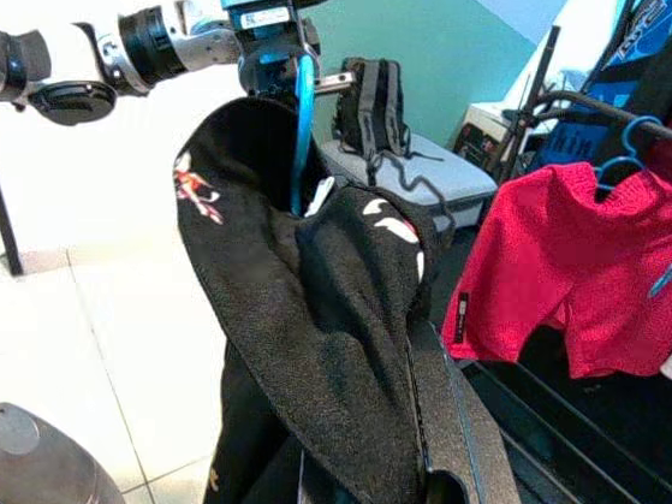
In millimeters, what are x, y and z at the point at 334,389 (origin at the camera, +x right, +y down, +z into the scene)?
(0, 21, 74)

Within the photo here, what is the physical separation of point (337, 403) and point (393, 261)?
0.037 meters

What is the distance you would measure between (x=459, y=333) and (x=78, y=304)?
3.141 feet

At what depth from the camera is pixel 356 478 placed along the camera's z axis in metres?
0.063

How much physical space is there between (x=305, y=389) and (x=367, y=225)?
0.038m

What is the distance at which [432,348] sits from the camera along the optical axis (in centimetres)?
8.4

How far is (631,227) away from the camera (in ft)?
2.395

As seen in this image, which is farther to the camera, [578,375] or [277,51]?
[578,375]

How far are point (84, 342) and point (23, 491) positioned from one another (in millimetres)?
812

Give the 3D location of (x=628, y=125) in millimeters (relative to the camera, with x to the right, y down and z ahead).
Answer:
(449, -194, 734)

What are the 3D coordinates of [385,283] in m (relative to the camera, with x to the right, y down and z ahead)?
(0.010, 0.006, 0.100)

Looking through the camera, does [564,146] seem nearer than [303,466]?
No

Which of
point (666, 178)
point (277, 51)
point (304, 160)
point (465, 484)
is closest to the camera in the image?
point (465, 484)

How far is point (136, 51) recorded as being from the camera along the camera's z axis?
38.5 centimetres

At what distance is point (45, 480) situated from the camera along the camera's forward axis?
0.417 metres

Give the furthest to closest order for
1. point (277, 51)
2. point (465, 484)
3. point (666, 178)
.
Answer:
point (666, 178) > point (277, 51) > point (465, 484)

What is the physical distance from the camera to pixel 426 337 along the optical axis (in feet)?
0.290

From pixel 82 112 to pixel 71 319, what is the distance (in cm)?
94.5

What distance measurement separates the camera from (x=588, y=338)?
831mm

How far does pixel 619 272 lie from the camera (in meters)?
0.778

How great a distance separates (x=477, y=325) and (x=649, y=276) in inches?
11.11

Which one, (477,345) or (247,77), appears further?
(477,345)

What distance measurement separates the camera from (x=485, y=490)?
0.064 metres
